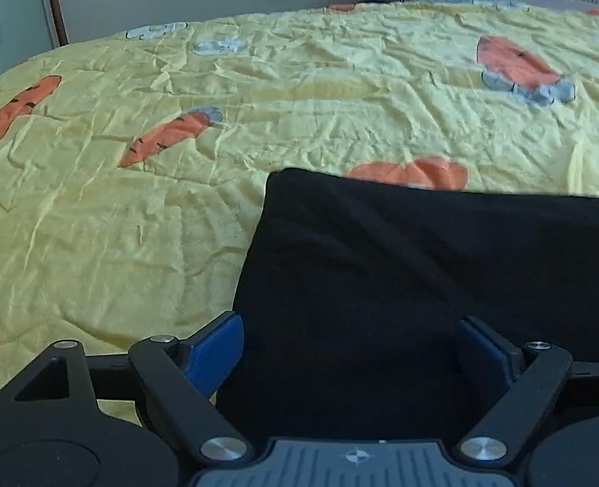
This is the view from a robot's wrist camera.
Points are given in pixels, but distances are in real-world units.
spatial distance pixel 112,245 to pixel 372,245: 15.5 centimetres
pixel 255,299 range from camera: 18.2 centimetres
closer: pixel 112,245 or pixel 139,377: Pixel 139,377
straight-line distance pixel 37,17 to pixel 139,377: 160.2 centimetres
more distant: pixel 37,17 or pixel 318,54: Pixel 37,17
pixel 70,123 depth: 39.0 centimetres
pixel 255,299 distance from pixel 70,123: 32.9 centimetres
